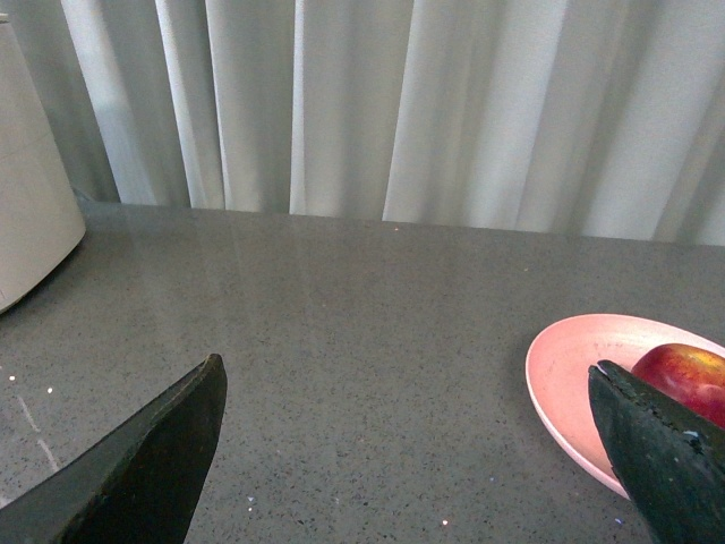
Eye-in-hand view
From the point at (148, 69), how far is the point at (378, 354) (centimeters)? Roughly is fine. About 55 centimeters
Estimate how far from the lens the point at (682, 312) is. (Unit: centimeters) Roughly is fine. About 53 centimeters
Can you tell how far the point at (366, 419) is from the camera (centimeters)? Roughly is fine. About 39 centimeters
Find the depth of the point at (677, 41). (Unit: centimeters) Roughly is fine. About 54 centimeters
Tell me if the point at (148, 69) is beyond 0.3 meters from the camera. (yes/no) Yes
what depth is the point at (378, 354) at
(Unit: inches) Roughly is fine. About 18 inches
